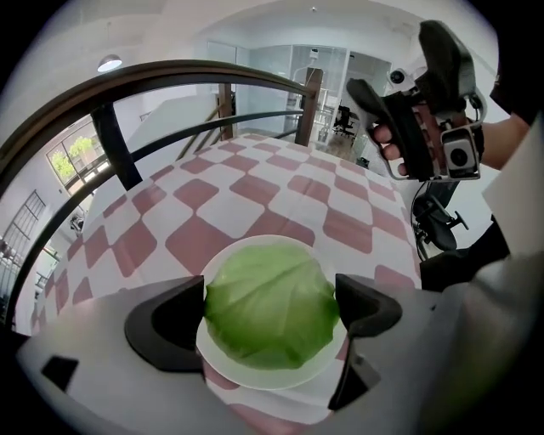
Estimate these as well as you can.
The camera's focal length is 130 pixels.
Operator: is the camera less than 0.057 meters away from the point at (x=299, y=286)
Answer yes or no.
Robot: no
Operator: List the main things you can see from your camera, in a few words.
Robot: Cabbage, plate, table, wooden railing, another gripper, office chair, windows
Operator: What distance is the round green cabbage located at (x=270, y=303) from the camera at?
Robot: 0.071 meters
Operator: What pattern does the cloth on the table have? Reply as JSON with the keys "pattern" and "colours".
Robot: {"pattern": "checkered", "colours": ["white", "dusty pink"]}
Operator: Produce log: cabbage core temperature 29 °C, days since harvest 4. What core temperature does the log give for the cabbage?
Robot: 29 °C
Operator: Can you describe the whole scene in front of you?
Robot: I'm looking through a wide-angle lens at a table where a green cabbage sits on a white plate, between two dark gripper fingers. A curved dark railing is on the left, and a hand holds another gripper device on the right. Behind them is a bright white room with glass panels and windows.
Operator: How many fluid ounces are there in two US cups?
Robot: 16 fluid ounces
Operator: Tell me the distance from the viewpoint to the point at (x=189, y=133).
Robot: 0.424 meters
